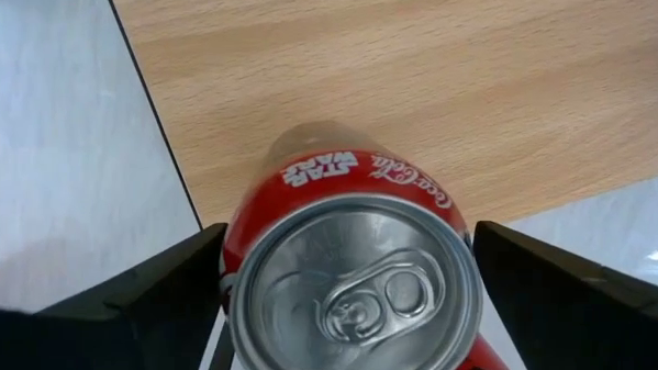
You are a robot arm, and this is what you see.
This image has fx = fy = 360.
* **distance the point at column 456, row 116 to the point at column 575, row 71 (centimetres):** 6.9
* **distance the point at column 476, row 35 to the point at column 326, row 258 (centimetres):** 15.7
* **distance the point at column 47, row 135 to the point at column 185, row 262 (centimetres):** 20.7
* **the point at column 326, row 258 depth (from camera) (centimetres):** 8.2
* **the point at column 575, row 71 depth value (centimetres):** 19.4
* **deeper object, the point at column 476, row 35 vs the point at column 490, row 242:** point at column 476, row 35
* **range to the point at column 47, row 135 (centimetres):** 21.7
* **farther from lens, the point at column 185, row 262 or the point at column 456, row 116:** point at column 456, row 116
